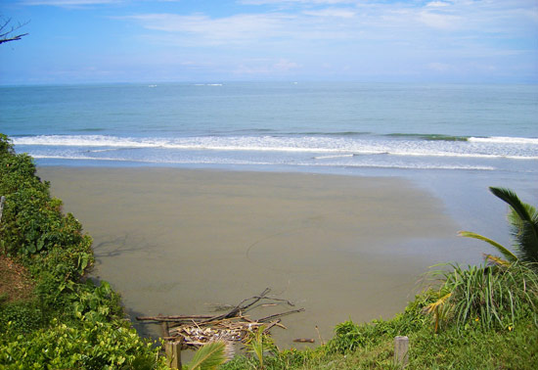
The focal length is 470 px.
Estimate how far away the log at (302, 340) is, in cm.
650.8
